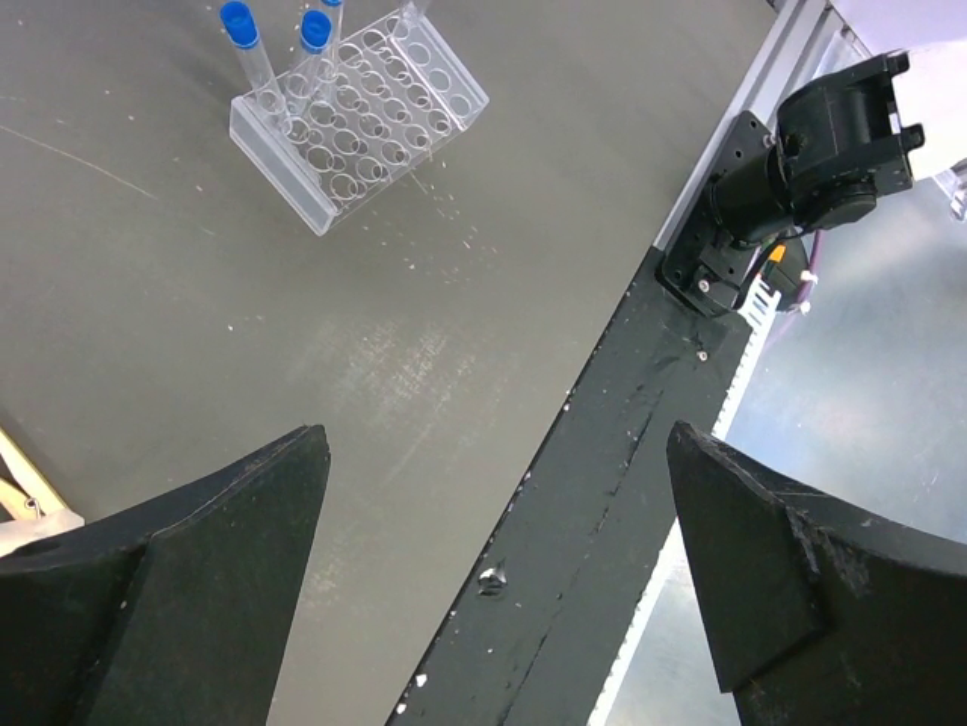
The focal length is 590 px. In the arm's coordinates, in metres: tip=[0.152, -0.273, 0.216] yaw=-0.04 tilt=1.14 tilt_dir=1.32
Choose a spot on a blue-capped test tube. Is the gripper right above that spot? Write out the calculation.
Blue-capped test tube: at (247, 44)
Spot straight below the gripper: (346, 471)
Gap right in the image: about -0.072 m
Gap up in the image: about 0.183 m
Image right, in the arm's axes = (cos(yaw), sin(yaw)) = (cos(-0.04), sin(-0.04)) = (0.999, -0.040)
Image up, in the arm's axes = (-sin(yaw), cos(yaw)) = (0.040, 0.999)
Move = gap right * image right + gap up * image up = -0.072 * (0.999, -0.040) + 0.183 * (0.040, 0.999) = (-0.065, 0.186) m
Target = tip + move = (0.152, -0.273) + (-0.065, 0.186) = (0.087, -0.087) m
Length of the move = sqrt((-0.065)^2 + 0.186^2) = 0.197 m
Lined up (within 0.02 m)? 0.197 >= 0.02, so no
